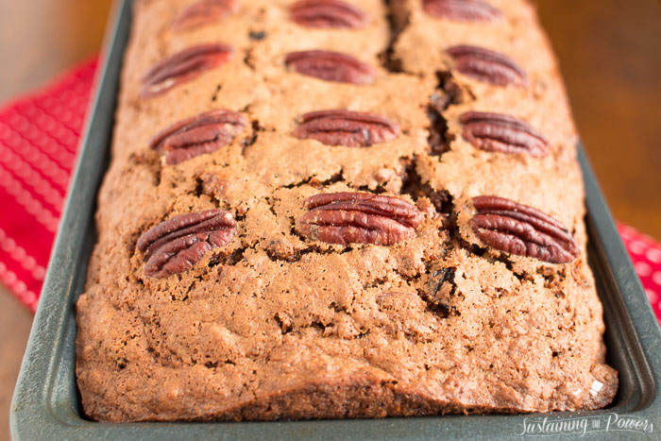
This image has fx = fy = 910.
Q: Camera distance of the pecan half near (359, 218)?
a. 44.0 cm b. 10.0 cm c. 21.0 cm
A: c
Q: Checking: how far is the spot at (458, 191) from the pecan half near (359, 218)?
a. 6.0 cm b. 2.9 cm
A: b
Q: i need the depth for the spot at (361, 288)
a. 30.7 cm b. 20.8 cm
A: b
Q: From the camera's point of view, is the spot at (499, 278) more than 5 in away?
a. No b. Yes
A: b
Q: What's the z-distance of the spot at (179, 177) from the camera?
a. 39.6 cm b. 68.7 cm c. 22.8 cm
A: c
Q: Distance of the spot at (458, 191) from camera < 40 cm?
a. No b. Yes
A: b
